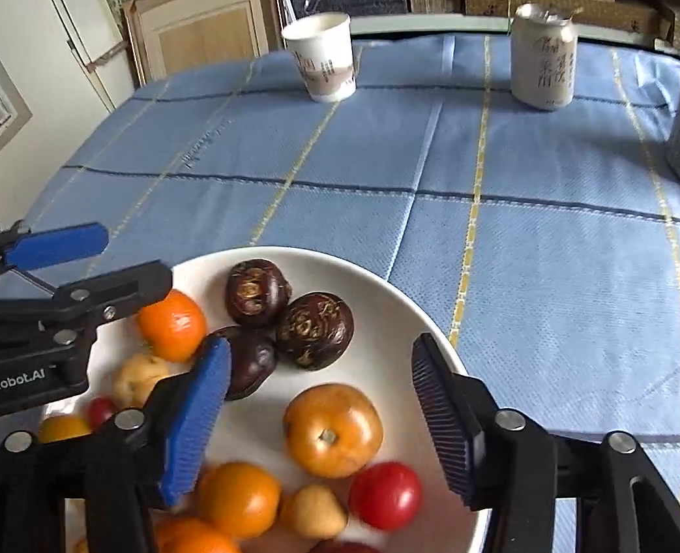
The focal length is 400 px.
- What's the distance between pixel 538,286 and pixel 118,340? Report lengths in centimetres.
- ~27.6 centimetres
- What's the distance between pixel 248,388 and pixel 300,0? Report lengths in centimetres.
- ~130.6 centimetres
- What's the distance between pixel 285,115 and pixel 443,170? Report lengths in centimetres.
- ~19.9 centimetres
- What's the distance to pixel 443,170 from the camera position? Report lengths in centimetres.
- ~30.7 centimetres
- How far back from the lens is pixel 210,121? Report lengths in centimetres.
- ~44.3 centimetres
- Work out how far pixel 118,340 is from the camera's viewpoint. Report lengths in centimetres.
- ~24.2 centimetres
